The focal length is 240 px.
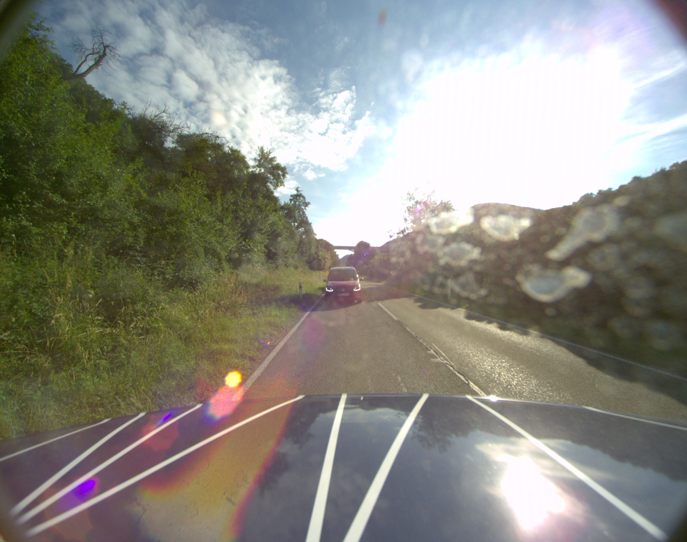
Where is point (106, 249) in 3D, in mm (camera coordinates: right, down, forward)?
(-6544, -677, 6626)

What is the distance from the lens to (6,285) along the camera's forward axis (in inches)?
149

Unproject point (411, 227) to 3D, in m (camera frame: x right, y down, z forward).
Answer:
(8.20, -5.62, 29.66)

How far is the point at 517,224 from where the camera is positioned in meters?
12.5

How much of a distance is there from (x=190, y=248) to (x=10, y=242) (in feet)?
11.0

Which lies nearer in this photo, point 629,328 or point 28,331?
point 28,331

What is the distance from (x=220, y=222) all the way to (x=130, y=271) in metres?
7.45

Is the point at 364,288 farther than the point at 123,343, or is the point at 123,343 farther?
the point at 364,288

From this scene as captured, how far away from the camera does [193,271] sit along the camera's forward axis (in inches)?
309

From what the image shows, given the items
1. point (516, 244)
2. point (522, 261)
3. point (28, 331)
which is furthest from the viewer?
point (516, 244)

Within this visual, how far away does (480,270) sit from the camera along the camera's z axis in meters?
14.8

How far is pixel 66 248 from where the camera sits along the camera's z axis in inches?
211

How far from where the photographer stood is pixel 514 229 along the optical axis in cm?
1387

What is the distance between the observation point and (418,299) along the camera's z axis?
43.8 feet

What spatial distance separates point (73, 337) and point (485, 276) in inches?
651

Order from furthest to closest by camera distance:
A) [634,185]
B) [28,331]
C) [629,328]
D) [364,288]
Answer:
[364,288]
[629,328]
[634,185]
[28,331]

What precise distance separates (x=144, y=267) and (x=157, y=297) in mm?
2710

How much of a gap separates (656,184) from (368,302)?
994 centimetres

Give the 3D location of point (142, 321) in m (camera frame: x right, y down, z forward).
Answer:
(-3.61, 0.85, 4.31)

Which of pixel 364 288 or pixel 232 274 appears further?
pixel 364 288

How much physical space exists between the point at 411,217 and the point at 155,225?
88.0 ft

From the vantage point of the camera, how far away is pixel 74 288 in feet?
13.7

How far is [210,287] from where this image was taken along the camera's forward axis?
836 cm
